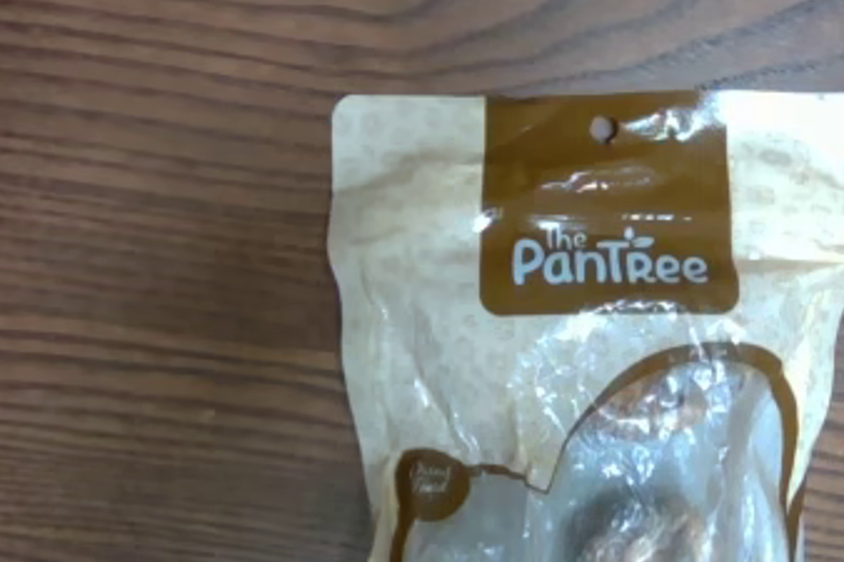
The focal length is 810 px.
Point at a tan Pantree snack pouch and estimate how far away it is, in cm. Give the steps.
Location: (603, 251)
Endpoints: (360, 448), (810, 448)
Size in the image = 810 - 360 = 450 px
Real size ≈ 13.3 cm
Depth = focal length · real size / size in the image = 810 · 13.3 / 450 = 23.9 cm
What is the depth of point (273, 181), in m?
0.234
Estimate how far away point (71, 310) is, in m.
0.237
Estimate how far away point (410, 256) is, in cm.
22.2
